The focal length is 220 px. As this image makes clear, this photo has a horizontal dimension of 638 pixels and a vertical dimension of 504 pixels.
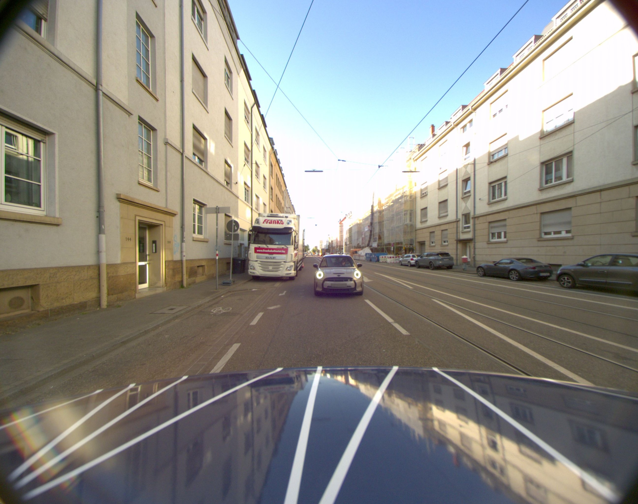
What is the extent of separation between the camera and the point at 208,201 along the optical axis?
37.7 feet

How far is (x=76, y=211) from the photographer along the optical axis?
5040 millimetres

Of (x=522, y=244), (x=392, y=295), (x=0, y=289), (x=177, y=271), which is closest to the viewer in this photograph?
(x=0, y=289)

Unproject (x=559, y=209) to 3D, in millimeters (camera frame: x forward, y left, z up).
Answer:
(13286, -14171, 2670)

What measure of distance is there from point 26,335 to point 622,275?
54.2 feet

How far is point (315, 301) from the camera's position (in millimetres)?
7542

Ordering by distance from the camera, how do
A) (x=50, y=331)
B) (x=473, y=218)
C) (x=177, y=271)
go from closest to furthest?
1. (x=50, y=331)
2. (x=177, y=271)
3. (x=473, y=218)

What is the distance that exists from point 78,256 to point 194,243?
5100 mm

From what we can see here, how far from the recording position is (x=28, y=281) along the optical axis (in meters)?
4.16

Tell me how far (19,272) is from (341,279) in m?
6.95

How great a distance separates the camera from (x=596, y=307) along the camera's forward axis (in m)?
6.59

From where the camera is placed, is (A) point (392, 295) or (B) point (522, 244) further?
(B) point (522, 244)

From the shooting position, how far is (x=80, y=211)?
5134 mm

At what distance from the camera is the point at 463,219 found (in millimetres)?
21726

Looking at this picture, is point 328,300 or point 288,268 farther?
point 288,268

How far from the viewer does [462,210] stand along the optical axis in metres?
21.7

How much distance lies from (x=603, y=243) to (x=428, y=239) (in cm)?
1662

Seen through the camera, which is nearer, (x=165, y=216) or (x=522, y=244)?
(x=165, y=216)

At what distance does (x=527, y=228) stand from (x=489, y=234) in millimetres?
3219

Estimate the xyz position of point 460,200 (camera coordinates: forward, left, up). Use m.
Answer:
(22.03, -13.79, 5.33)

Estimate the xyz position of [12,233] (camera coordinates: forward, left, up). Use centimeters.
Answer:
(397, 545, 37)

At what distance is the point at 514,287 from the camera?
1067 cm

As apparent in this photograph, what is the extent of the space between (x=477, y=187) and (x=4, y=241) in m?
25.7
